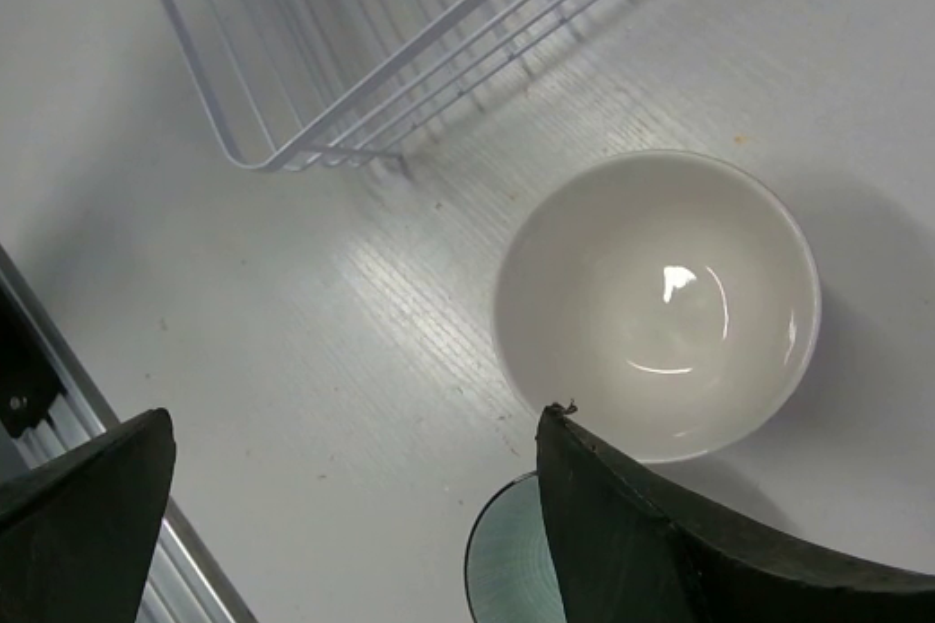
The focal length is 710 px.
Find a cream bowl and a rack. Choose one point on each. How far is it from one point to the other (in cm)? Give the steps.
Cream bowl: at (659, 289), depth ≈ 32.4 cm
Rack: at (332, 31), depth ≈ 43.3 cm
Gap in the image plane ≈ 22.9 cm
Depth gap = 43.3 − 32.4 = 10.9 cm
Total distance = √(gap in the image plane² + depth gap²) = √(22.9² + 10.9²) = 25.4 cm
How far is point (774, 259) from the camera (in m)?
0.27
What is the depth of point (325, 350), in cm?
44.0
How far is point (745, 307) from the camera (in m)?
0.30
